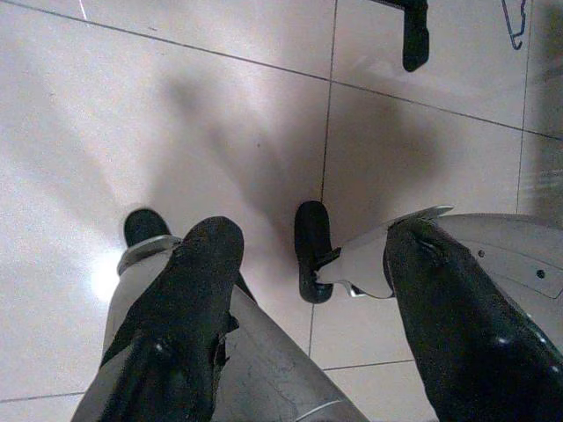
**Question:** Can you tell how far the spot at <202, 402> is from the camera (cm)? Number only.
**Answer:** 6.6

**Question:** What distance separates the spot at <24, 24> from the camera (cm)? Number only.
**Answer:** 49.5

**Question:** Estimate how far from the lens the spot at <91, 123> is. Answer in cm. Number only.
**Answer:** 53.2

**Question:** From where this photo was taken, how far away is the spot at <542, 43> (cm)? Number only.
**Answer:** 85.8

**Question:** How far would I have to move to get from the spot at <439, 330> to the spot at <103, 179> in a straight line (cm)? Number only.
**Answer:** 56.7

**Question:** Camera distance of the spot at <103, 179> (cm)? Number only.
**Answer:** 54.3

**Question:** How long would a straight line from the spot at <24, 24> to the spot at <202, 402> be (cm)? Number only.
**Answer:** 62.5

